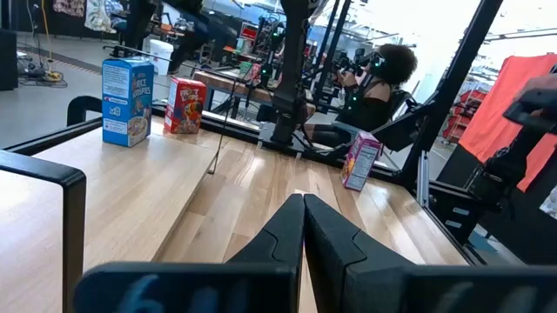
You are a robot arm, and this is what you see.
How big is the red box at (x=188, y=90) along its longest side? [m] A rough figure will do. 0.13 m
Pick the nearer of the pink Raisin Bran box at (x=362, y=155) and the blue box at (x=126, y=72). the blue box
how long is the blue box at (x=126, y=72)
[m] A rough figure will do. 0.13 m
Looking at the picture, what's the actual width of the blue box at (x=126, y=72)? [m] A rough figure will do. 0.07 m
